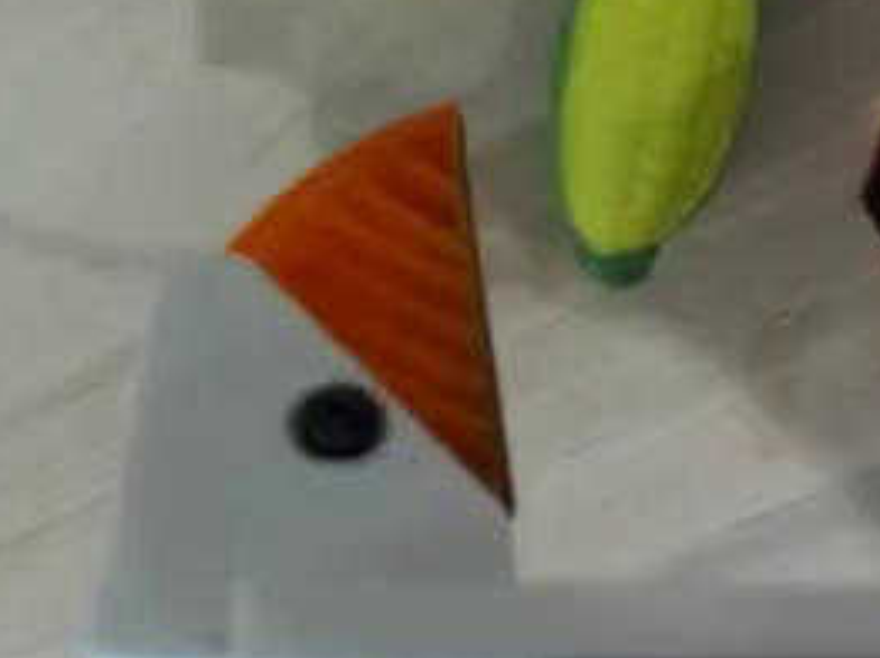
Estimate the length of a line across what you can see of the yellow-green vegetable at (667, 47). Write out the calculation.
True size: about 3.2 cm
Endpoints: (574, 25), (750, 68)
Apparent size = sqrt((750 - 574)^2 + (68 - 25)^2) = 181 px
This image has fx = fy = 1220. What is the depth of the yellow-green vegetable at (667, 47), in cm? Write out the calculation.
Depth = focal length * true size / apparent size = 1220 * 3.2 / 181 = 21.6 cm
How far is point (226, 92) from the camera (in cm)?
24.3
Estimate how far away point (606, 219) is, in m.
0.23
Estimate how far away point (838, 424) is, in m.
0.28
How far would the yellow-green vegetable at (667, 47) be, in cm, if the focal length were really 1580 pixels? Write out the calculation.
Depth = focal length * true size / apparent size = 1580 * 3.2 / 181 = 27.9 cm
